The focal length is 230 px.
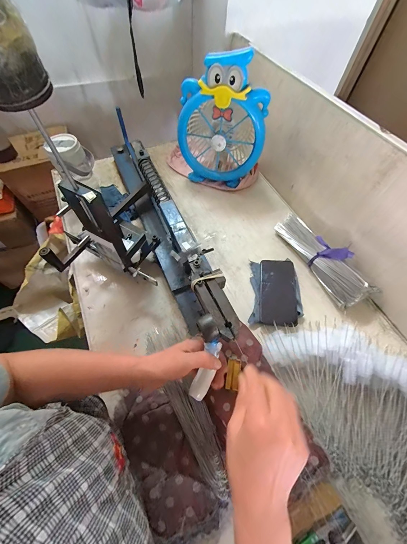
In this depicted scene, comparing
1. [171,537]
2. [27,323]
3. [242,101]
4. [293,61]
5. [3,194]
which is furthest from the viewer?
[3,194]

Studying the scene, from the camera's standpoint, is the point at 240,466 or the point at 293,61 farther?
the point at 293,61

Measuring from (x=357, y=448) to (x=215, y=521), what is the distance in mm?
256

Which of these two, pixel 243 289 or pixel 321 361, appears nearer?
pixel 321 361

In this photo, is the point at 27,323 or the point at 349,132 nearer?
the point at 349,132

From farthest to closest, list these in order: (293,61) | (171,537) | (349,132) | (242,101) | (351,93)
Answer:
(351,93), (293,61), (242,101), (349,132), (171,537)

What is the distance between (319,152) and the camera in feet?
1.810

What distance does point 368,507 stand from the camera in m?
0.372

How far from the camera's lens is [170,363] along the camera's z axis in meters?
0.327

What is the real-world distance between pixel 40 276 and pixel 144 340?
1.181 feet

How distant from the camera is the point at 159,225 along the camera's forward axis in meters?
0.560

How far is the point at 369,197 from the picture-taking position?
0.468 metres

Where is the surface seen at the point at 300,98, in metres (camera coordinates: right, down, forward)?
(0.225, -0.402, 0.541)

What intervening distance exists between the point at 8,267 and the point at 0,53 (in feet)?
4.140

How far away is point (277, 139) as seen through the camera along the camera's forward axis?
26.12 inches

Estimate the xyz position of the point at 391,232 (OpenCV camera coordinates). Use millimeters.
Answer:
(364, -75, 452)

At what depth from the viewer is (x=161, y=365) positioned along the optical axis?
1.070 feet

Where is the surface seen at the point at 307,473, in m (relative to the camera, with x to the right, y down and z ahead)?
(0.152, 0.294, 0.341)

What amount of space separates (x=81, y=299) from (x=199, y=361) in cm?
34.7

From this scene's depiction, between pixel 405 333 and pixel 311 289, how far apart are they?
20.1 cm

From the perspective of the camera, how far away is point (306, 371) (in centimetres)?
44.3

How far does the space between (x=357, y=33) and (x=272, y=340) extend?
1074 mm

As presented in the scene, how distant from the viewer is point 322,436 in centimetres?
40.3
